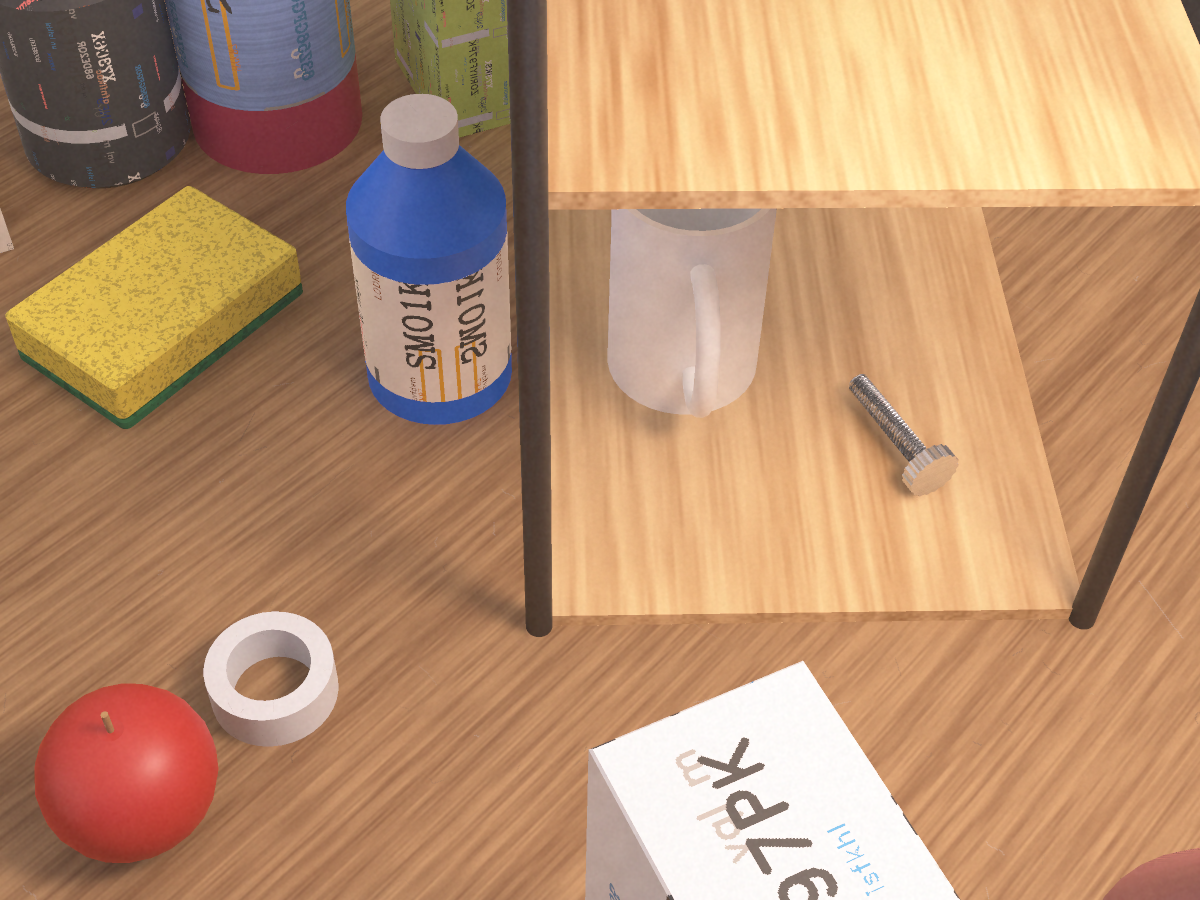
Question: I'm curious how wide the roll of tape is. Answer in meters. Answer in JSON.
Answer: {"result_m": 0.048}

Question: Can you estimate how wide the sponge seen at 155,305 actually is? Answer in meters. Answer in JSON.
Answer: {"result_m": 0.077}

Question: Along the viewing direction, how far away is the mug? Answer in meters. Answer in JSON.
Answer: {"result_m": 0.682}

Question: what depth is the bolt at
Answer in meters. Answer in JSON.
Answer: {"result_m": 0.697}

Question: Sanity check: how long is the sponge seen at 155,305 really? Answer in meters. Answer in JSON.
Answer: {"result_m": 0.116}

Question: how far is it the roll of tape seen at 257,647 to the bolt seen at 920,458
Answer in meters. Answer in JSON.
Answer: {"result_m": 0.280}

